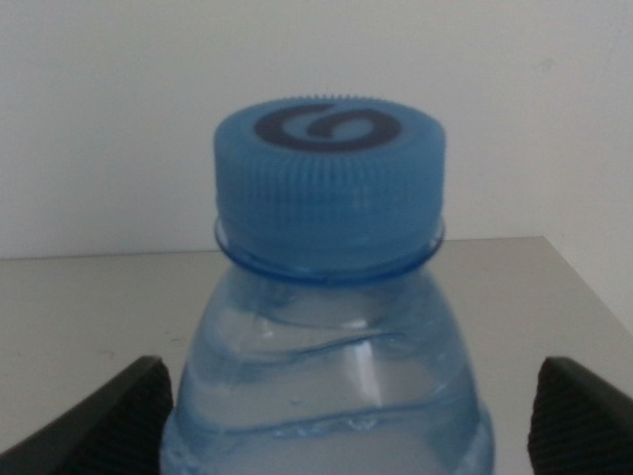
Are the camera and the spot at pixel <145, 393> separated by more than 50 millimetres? yes
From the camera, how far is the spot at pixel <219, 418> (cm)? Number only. 25.1
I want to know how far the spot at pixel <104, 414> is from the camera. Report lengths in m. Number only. 0.091
